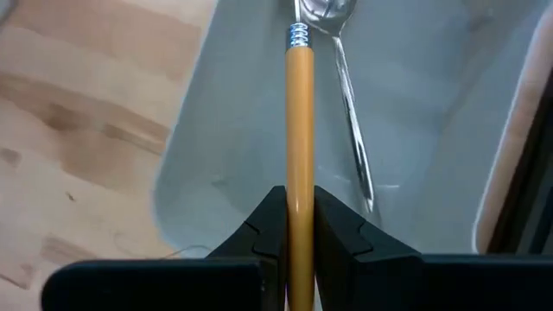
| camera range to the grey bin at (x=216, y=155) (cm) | 19.4 |
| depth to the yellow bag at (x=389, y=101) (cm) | No yellow bag in this image |
